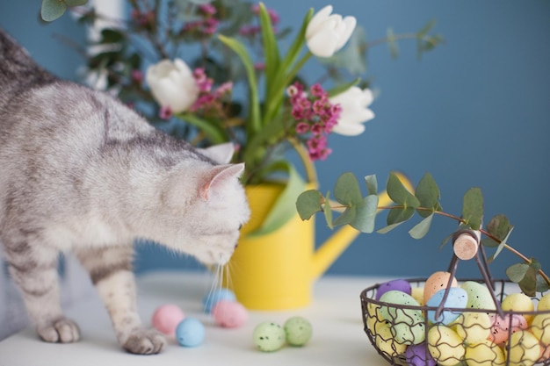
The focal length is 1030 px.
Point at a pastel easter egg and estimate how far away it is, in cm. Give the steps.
Location: (478, 296)
Opposite edges: (464, 283), (495, 309)
Span in pixels = sqrt((495 - 464)**2 + (309 - 283)**2) = 40 px
True span ~ 3.4 cm
Depth = focal length * true span / span in pixels = 1030 * 3.4 / 40 = 87.5 cm
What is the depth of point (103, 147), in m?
1.007
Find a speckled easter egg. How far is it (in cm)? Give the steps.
Location: (449, 303)
Opposite edges: (428, 319), (465, 290)
Span in pixels = sqrt((465 - 428)**2 + (319 - 290)**2) = 47 px
True span ~ 3.9 cm
Depth = focal length * true span / span in pixels = 1030 * 3.9 / 47 = 85.5 cm
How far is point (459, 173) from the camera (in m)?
1.479
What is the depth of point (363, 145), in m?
1.551
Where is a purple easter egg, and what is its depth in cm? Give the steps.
Location: (394, 286)
Opposite edges: (376, 291), (409, 284)
Span in pixels = sqrt((409 - 376)**2 + (291 - 284)**2) = 34 px
True span ~ 3.1 cm
Depth = focal length * true span / span in pixels = 1030 * 3.1 / 34 = 93.9 cm
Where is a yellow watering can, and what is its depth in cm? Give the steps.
Location: (282, 254)
Opposite edges: (236, 293), (401, 175)
Span in pixels = sqrt((401 - 236)**2 + (293 - 175)**2) = 203 px
True span ~ 23.6 cm
Depth = focal length * true span / span in pixels = 1030 * 23.6 / 203 = 119.7 cm
